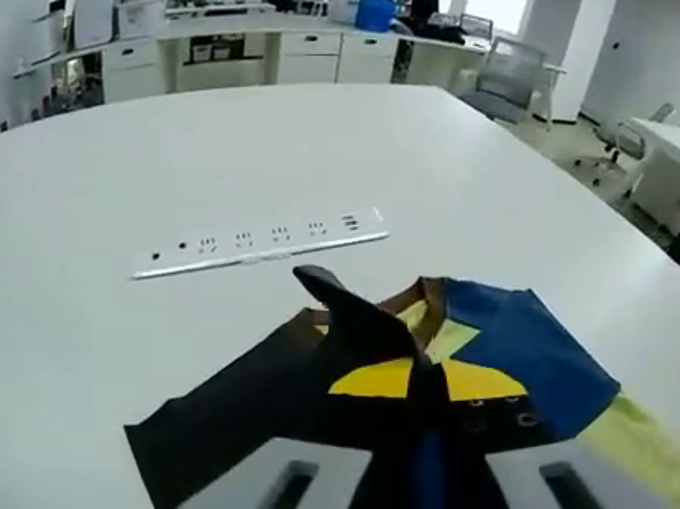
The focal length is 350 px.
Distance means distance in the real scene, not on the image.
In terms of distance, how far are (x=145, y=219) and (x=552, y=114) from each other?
4406 millimetres

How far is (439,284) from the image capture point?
0.326 m

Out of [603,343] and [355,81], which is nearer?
[603,343]

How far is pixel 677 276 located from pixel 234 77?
4.151 metres

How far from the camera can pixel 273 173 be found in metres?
0.478

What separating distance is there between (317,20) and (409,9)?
221.0 cm

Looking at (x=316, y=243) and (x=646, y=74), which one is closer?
(x=316, y=243)

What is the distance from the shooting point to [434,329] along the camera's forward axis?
0.969 feet

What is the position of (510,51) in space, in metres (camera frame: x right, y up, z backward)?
(1.257, 1.582, -2.122)

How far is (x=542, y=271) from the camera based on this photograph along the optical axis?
36.1 cm

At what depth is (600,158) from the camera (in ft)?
8.752

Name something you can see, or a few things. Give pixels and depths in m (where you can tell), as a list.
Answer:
- white table [81, 207]
- T-shirt [514, 353]: 0.270 m
- white power strip [257, 243]: 0.370 m

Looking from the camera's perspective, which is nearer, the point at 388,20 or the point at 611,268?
the point at 611,268

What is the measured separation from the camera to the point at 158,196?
419 millimetres

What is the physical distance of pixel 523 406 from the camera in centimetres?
7.4

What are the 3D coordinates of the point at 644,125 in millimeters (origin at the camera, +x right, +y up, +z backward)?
(1717, 721, -1314)

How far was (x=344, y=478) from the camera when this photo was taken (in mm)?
58

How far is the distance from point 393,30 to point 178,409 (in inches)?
101.62
